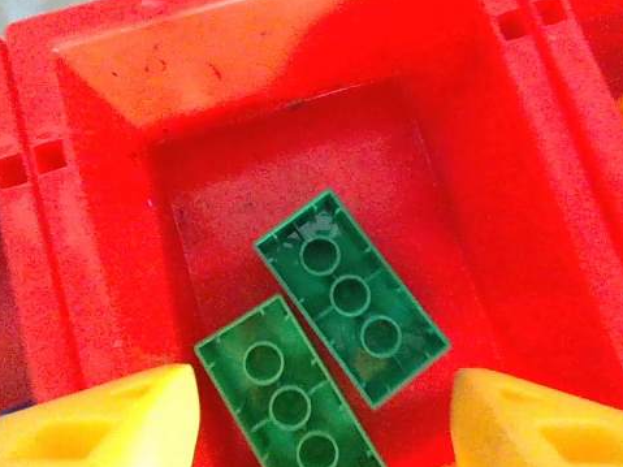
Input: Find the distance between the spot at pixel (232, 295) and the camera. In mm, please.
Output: Somewhere near 186 mm.
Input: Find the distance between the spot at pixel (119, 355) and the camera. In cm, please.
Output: Its depth is about 10.9 cm.
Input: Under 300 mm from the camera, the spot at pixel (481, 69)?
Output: yes
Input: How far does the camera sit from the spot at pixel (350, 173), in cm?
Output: The depth is 19.1 cm.
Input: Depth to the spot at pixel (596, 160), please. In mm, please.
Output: About 114 mm from the camera.
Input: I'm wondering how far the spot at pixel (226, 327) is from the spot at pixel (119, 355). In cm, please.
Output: They're about 5.3 cm apart.
